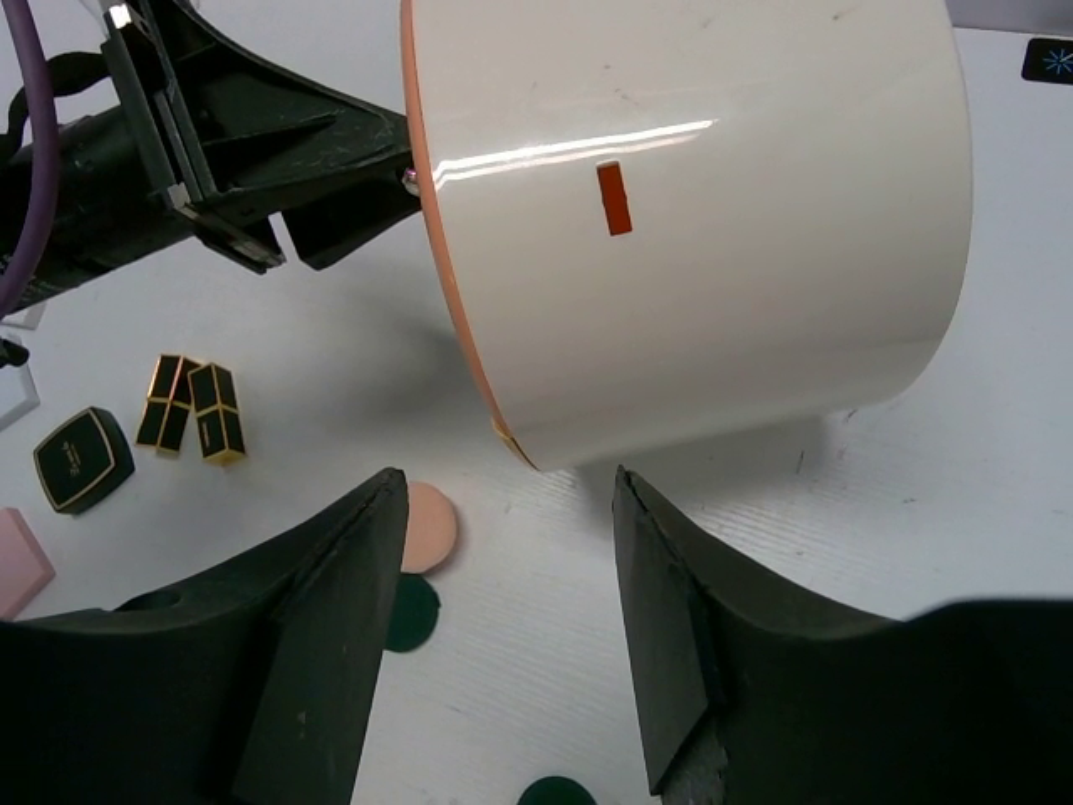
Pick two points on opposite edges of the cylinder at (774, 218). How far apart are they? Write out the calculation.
Actual size ≈ 17.4 cm
Opposite edges: (430, 238), (971, 208)
Size in the image = √((971 − 430)² + (238 − 208)²) = 542 px
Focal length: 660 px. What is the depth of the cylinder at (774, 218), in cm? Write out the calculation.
Depth = focal length × actual size / size in the image = 660 × 17.4 / 542 = 21.2 cm
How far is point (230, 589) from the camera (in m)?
0.081
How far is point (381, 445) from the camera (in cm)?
47.0
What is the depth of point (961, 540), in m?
0.372
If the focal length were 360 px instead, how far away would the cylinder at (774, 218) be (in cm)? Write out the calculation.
Depth = focal length × actual size / size in the image = 360 × 17.4 / 542 = 11.6 cm
